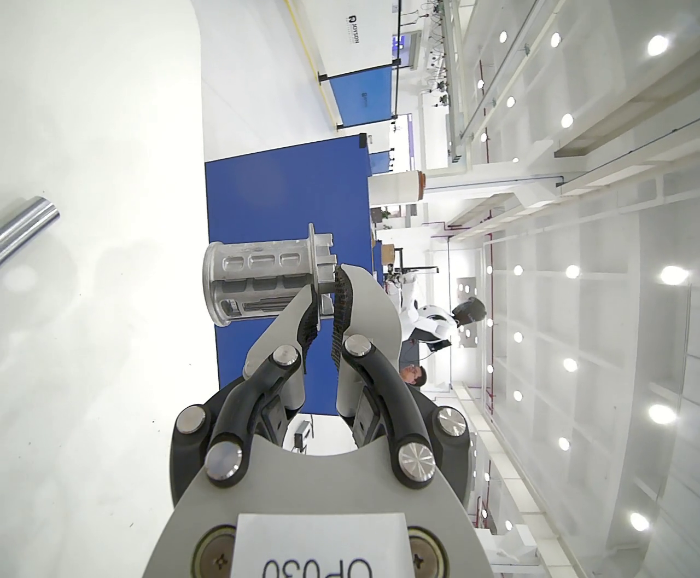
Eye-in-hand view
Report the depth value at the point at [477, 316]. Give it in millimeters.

About 1753 millimeters

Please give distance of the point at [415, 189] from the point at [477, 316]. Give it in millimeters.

About 1445 millimeters

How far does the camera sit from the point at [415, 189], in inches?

About 24.5 inches

